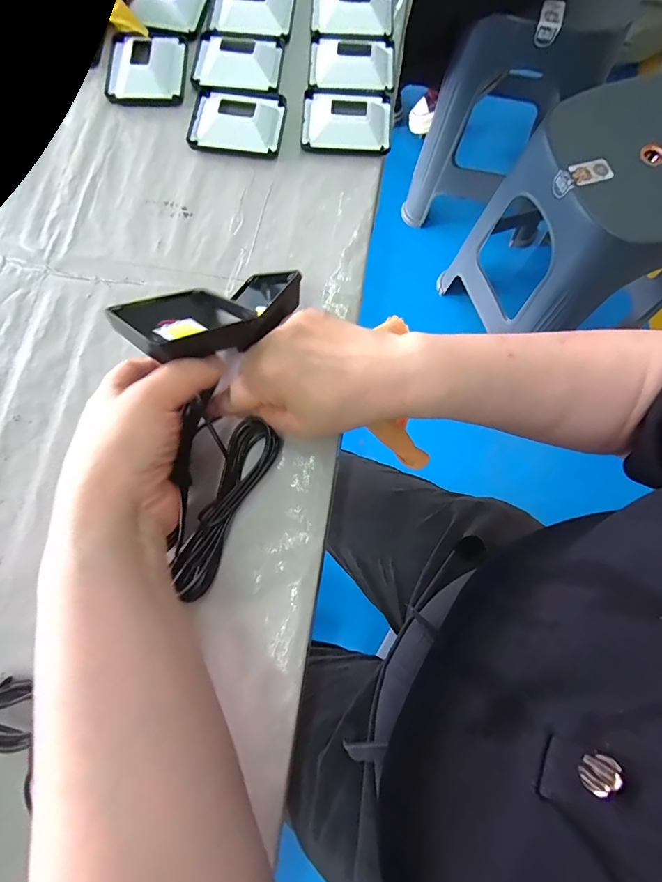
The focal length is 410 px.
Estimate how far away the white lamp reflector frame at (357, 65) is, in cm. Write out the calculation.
Opposite edges: (309, 66), (396, 70)
Physical size ≈ 7.9 cm
Size in the image = sqrt((396 - 309)^2 + (70 - 66)^2) = 87 px
Distance from the camera = focal length * physical size / size in the image = 410 * 7.9 / 87 = 37.2 cm
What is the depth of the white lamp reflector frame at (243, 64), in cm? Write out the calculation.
Opposite edges: (195, 61), (281, 67)
Physical size ≈ 7.8 cm
Size in the image = sqrt((281 - 195)^2 + (67 - 61)^2) = 86 px
Distance from the camera = focal length * physical size / size in the image = 410 * 7.8 / 86 = 37.2 cm
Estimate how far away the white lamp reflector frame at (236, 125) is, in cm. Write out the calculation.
Opposite edges: (191, 120), (282, 128)
Physical size ≈ 8.0 cm
Size in the image = sqrt((282 - 191)^2 + (128 - 120)^2) = 91 px
Distance from the camera = focal length * physical size / size in the image = 410 * 8.0 / 91 = 36.0 cm
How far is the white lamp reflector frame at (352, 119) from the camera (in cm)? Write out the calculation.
Opposite edges: (302, 121), (392, 126)
Physical size ≈ 7.9 cm
Size in the image = sqrt((392 - 302)^2 + (126 - 121)^2) = 90 px
Distance from the camera = focal length * physical size / size in the image = 410 * 7.9 / 90 = 36.0 cm
